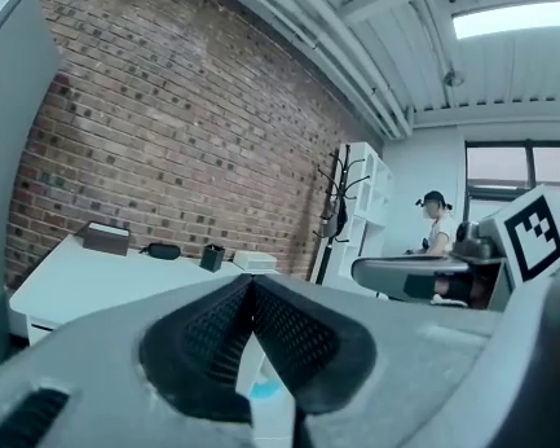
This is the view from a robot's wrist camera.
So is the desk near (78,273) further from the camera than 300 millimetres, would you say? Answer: Yes.
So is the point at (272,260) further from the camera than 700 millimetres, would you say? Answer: Yes.
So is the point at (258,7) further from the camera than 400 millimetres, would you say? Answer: Yes.
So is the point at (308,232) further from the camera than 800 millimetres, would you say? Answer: Yes.
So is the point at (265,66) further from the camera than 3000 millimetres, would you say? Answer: No.
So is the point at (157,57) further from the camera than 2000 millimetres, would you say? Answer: No.
